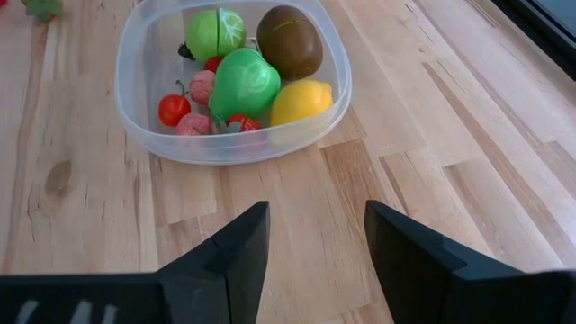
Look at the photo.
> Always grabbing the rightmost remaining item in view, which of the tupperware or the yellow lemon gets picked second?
the tupperware
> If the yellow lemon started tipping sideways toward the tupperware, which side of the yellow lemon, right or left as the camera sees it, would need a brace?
left
